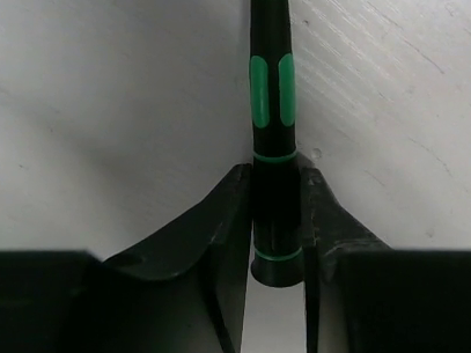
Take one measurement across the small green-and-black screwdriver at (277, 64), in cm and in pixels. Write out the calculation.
True size ≈ 1.2 cm
Edge pixels: (250, 64), (293, 64)
Size in the image = 293 - 250 = 43 px
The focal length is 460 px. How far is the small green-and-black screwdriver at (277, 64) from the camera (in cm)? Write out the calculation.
Distance = focal length * true size / size in the image = 460 * 1.2 / 43 = 12.8 cm
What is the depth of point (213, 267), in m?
0.068
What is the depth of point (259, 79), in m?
0.128
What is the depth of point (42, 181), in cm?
15.0
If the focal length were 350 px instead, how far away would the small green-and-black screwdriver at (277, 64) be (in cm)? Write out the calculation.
Distance = focal length * true size / size in the image = 350 * 1.2 / 43 = 9.8 cm
